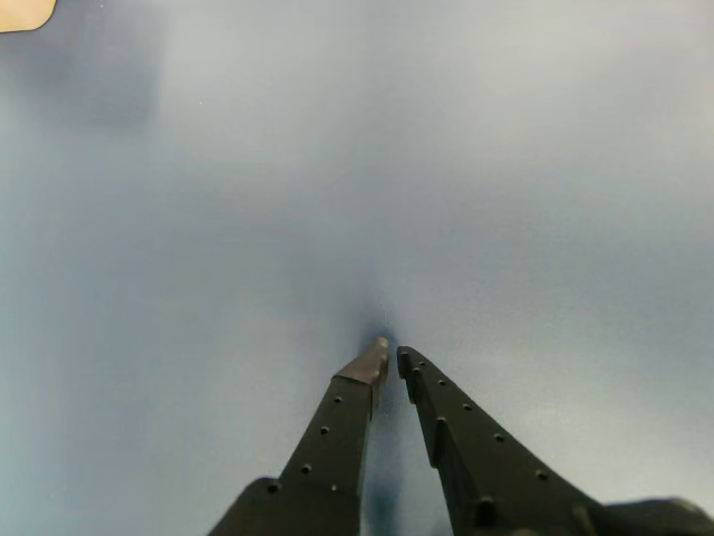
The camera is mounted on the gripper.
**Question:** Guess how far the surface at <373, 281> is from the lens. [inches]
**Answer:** 5.7 in

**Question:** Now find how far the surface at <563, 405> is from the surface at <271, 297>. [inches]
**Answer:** 6.1 in

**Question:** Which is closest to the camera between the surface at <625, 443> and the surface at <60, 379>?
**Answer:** the surface at <625, 443>

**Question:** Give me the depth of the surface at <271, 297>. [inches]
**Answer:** 5.8 in

